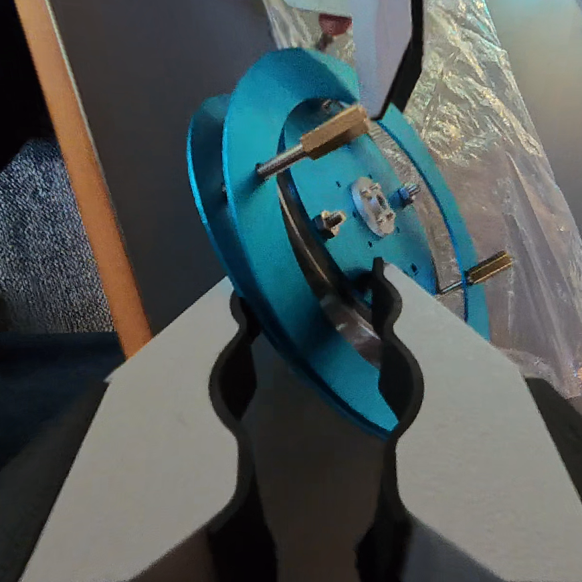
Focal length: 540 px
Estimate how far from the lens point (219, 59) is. About 0.218 meters
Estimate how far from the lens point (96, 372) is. About 0.344 meters
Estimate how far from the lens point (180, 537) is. About 0.067 meters
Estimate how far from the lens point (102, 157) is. About 0.175 meters
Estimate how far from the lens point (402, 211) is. About 0.185 meters
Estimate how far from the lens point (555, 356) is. About 0.245 meters
